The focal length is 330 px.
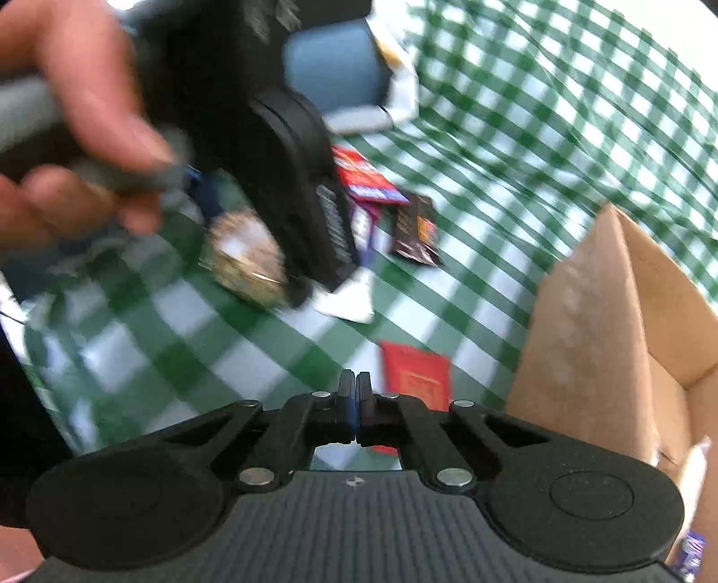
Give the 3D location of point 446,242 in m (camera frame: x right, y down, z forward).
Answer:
(0.097, -0.062, 0.343)

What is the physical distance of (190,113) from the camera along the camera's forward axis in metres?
0.099

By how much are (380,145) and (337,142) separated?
2.57 inches

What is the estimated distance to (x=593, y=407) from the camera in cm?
12.1

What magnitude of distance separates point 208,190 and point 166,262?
0.204ft

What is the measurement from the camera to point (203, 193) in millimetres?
203

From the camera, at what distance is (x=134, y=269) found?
0.205 meters

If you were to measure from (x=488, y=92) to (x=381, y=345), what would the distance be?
47.4 centimetres

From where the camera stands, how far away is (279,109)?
9.7 centimetres

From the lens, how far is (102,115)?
61 millimetres

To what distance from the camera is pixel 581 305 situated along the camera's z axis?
197 mm

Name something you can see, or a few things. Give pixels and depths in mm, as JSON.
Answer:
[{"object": "cake", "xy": [247, 260], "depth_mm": 202}, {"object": "red packet", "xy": [415, 372], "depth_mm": 224}]

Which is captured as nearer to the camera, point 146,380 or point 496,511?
point 496,511

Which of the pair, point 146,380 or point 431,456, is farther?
point 146,380

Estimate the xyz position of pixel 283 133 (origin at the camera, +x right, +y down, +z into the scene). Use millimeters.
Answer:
(-23, -55, 99)

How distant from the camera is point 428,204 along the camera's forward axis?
0.351 meters

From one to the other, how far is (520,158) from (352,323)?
1.444ft

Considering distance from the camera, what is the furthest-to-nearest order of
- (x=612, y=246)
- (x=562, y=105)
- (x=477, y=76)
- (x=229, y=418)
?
(x=477, y=76)
(x=562, y=105)
(x=612, y=246)
(x=229, y=418)
